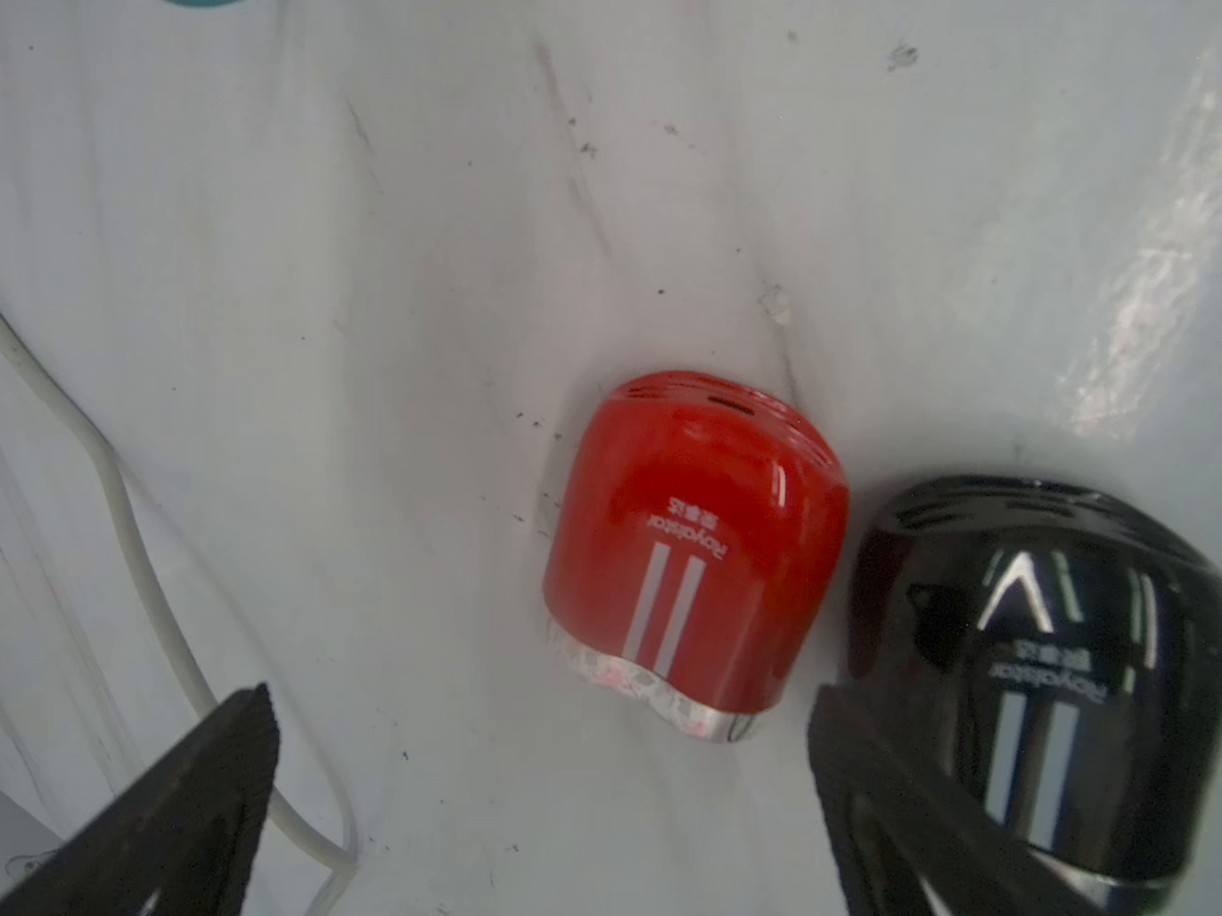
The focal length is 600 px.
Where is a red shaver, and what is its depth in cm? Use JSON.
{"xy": [699, 538], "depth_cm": 11.5}
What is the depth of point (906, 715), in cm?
11.1
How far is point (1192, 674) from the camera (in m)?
0.10
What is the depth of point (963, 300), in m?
0.11
